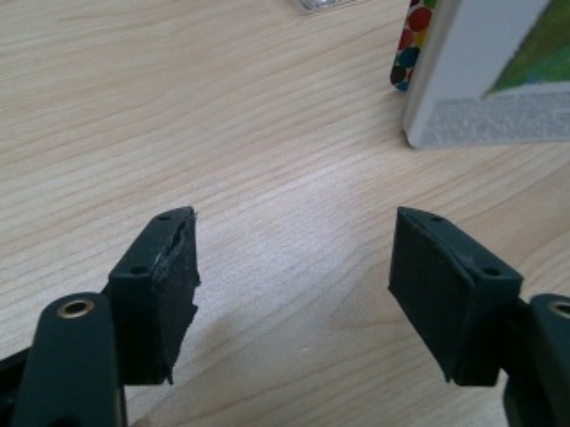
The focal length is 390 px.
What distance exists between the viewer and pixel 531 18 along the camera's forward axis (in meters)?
0.128

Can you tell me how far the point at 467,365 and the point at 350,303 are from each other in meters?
0.054

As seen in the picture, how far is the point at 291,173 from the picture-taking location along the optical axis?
0.155 m

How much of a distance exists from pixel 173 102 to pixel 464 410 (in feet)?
0.529

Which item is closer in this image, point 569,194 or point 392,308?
point 392,308

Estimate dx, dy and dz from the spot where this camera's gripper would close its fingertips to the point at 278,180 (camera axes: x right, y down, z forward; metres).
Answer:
(-0.004, -0.020, 0.039)

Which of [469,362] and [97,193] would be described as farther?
[97,193]

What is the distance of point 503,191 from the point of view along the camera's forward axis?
15.2 centimetres

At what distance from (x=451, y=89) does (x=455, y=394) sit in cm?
10.3

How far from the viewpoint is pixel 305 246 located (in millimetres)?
137

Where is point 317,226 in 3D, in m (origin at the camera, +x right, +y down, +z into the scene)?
(0.012, 0.005, 0.141)

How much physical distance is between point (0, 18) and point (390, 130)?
235 millimetres

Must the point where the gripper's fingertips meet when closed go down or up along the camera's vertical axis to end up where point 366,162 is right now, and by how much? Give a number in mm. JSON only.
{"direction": "up", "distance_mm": 28}

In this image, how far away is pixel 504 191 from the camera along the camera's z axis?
0.500 ft

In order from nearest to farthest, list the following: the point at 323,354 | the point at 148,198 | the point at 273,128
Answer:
1. the point at 323,354
2. the point at 148,198
3. the point at 273,128

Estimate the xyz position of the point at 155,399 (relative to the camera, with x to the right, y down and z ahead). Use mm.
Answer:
(-37, 53, 107)

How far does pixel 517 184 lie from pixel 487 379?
0.348ft

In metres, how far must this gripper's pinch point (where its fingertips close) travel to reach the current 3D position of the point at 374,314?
0.037

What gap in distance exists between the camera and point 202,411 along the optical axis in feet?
0.347

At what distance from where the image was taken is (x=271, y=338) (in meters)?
0.118

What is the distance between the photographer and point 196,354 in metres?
0.114

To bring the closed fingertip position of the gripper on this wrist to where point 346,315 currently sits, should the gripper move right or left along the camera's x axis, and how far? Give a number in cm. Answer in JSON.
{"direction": "right", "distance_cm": 1.8}

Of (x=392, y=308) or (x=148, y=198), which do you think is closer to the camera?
(x=392, y=308)

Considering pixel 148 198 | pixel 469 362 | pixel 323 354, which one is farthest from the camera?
pixel 148 198

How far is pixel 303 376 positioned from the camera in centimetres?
11.2

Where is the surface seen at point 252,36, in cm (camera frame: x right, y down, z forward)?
(-1.8, -9.6, 20.8)

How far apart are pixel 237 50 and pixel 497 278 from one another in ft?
0.575
